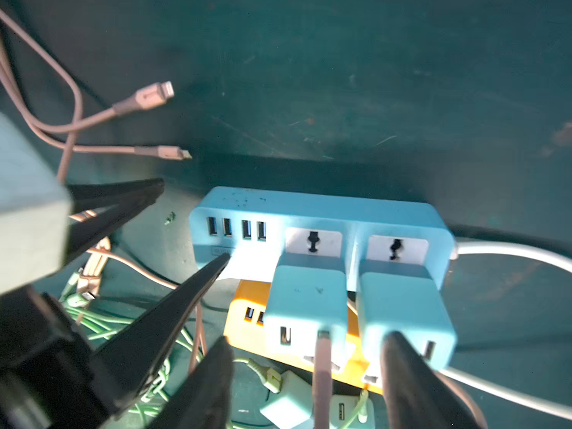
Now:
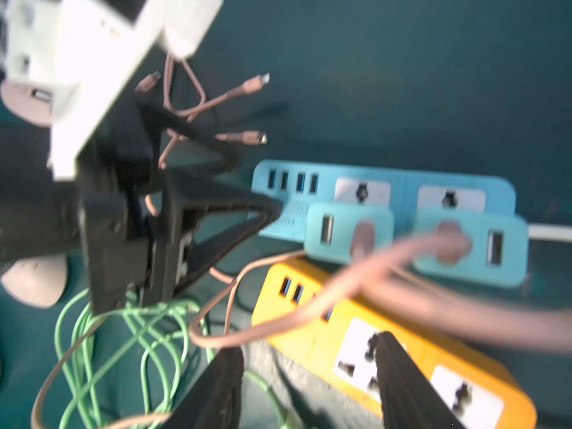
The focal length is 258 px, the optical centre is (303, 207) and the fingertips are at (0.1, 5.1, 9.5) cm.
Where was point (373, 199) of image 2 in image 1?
[325, 245]
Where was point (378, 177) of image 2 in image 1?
[329, 226]
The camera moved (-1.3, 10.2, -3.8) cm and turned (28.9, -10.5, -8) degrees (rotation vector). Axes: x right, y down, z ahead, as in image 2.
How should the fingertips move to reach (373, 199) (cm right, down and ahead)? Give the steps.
Same point in image 1: (325, 245)
Lens distortion: small
With the camera's turn undone = (325, 245) rotated by (-28.9, 10.5, 8) degrees = (369, 416)
Parallax in y = 416 − 199 = 217 px
Pixels from centre = 416 − 207 = 209 px
Depth = (focal length × move down − pixels from centre × move ahead) / parallax = (258 × 10.2 − 209 × (-3.8)) / 217 = (2631.6 − (-794.2)) / 217 = 3425.8 / 217 = 15.8 cm
Right of the camera = (x − centre x) × depth / focal length = (373 − 303) × 15.8 / 258 = 4.3 cm
Down from the camera = (y − centre y) × depth / focal length = (199 − 207) × 15.8 / 258 = -0.5 cm
Offset = (right, down, depth) − fingertips = (4.3, -0.5, 15.8) − (0.1, 5.1, 9.5) = (4.2, -5.6, 6.3) cm
Between the fingers? no
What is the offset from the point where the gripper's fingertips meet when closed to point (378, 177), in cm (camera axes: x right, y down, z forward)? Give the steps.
Same point in image 1: (329, 226)
Lens distortion: small
With the camera's turn undone = (329, 226) rotated by (-28.9, 10.5, 8) degrees = (375, 388)
Parallax in y = 388 − 177 = 211 px
Pixels from centre = 388 − 207 = 181 px
Depth = (focal length × move down − pixels from centre × move ahead) / parallax = (258 × 10.2 − 181 × (-3.8)) / 211 = (2631.6 − (-687.8)) / 211 = 3319.4 / 211 = 15.7 cm
Right of the camera = (x − centre x) × depth / focal length = (378 − 303) × 15.7 / 258 = 4.6 cm
Down from the camera = (y − centre y) × depth / focal length = (177 − 207) × 15.7 / 258 = -1.8 cm
Offset = (right, down, depth) − fingertips = (4.6, -1.8, 15.7) − (0.1, 5.1, 9.5) = (4.5, -6.9, 6.2) cm
Between the fingers? no
